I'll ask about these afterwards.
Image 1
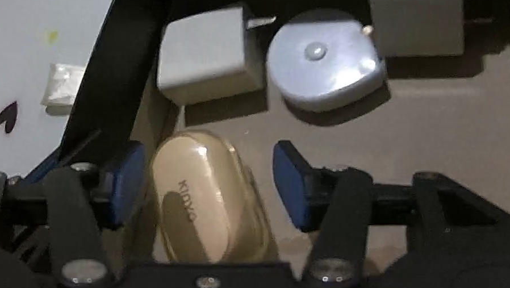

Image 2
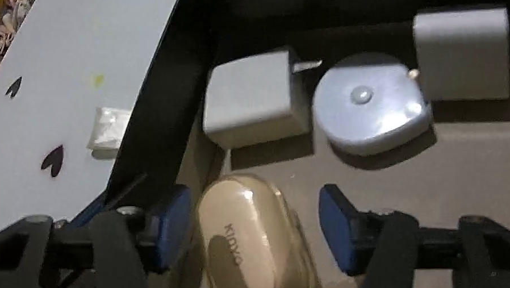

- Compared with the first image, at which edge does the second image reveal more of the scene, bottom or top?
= top
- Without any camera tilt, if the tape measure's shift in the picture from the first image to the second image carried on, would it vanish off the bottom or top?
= bottom
